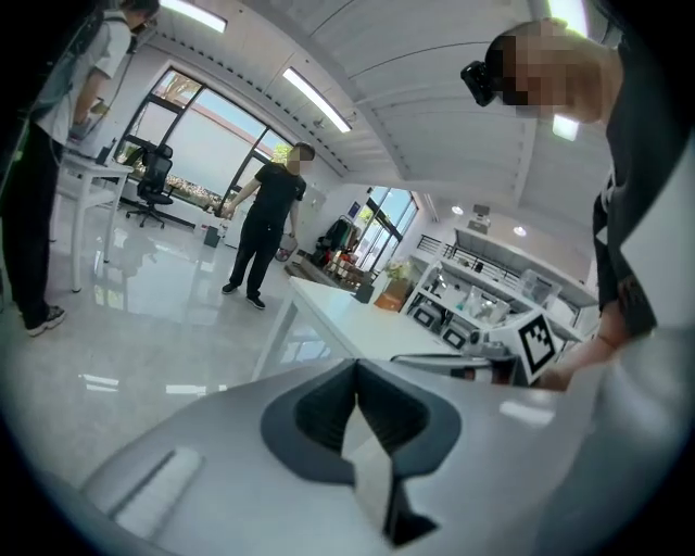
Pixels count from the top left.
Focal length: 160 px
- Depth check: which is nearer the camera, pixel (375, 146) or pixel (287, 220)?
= pixel (375, 146)
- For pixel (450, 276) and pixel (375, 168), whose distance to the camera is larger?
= pixel (375, 168)
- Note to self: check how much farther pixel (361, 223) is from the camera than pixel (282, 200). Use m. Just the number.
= 3.62
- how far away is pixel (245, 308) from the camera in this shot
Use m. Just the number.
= 1.43
